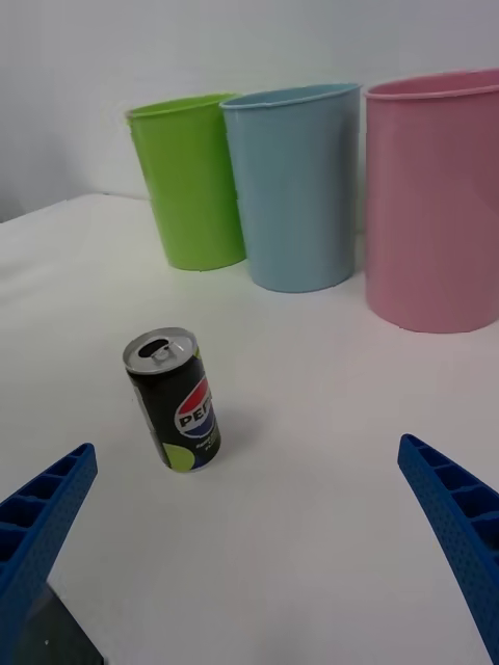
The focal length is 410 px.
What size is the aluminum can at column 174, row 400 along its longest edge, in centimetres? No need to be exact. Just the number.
11
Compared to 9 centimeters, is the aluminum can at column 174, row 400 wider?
no
